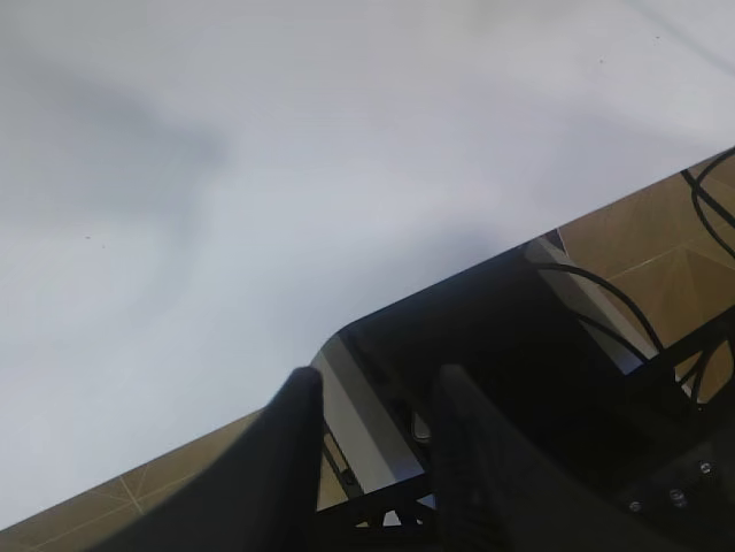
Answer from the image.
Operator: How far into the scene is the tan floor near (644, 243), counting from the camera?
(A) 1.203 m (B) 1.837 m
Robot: (A)
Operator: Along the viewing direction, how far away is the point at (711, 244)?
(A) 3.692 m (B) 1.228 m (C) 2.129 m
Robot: (B)
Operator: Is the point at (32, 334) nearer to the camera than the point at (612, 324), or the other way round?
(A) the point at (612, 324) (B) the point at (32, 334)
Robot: (B)
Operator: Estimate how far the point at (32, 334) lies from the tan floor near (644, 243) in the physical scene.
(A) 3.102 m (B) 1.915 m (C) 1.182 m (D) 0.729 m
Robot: (C)
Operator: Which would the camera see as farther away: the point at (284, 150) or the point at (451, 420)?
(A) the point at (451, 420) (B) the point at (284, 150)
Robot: (B)
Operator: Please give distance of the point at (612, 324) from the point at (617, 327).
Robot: 0.005 m
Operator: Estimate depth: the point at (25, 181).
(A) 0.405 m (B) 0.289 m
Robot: (B)
